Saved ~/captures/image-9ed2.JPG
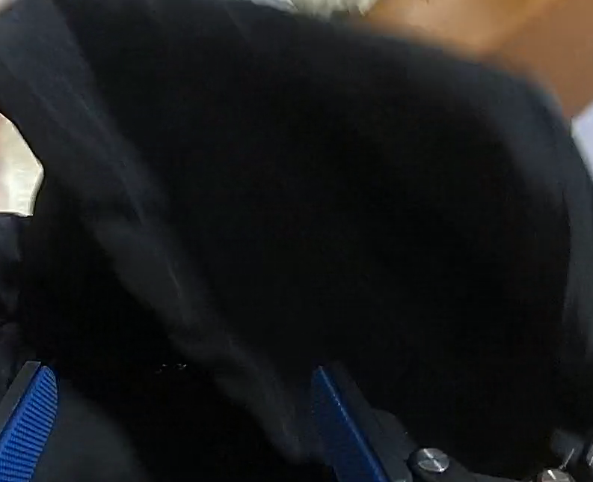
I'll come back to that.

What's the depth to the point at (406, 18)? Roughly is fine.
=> About 1477 millimetres.
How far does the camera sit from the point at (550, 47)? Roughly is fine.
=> About 1180 millimetres.
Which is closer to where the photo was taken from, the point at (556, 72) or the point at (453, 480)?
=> The point at (453, 480).
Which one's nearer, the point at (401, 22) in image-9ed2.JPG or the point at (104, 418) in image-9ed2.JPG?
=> The point at (104, 418) in image-9ed2.JPG.
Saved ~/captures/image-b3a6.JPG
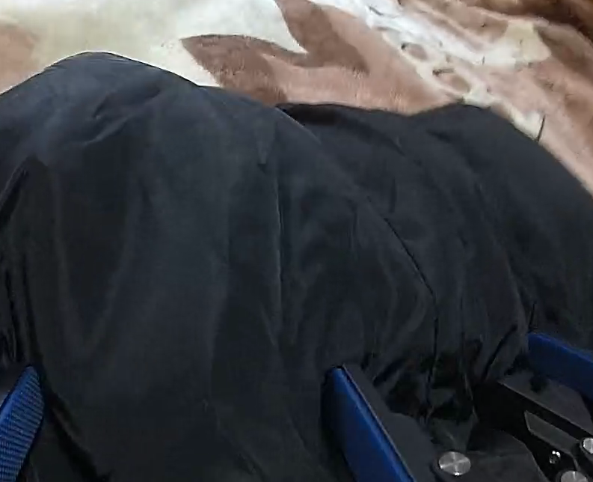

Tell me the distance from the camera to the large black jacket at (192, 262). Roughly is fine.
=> About 105 millimetres.
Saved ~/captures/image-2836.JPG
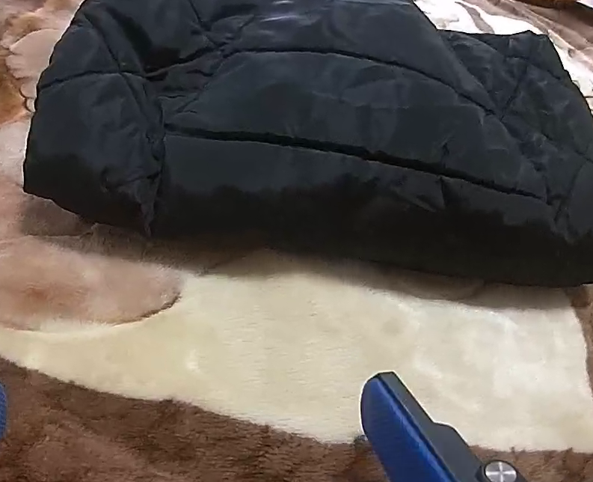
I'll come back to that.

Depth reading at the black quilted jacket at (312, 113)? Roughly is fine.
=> About 292 millimetres.
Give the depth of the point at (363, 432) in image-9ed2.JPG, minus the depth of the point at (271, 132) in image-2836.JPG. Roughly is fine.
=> -200 millimetres.
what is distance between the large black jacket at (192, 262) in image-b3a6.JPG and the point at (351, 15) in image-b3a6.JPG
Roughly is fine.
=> About 519 millimetres.
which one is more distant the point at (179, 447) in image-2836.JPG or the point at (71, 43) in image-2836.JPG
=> The point at (71, 43) in image-2836.JPG.
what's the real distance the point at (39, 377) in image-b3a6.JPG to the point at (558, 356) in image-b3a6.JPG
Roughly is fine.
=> About 179 millimetres.
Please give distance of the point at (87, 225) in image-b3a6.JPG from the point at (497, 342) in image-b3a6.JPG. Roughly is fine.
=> About 136 millimetres.
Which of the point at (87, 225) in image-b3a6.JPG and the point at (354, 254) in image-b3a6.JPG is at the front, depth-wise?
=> The point at (87, 225) in image-b3a6.JPG.
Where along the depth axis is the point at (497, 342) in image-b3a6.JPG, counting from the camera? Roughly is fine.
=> About 149 millimetres.
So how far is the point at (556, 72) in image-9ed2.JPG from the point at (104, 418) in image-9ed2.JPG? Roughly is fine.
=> About 1556 millimetres.
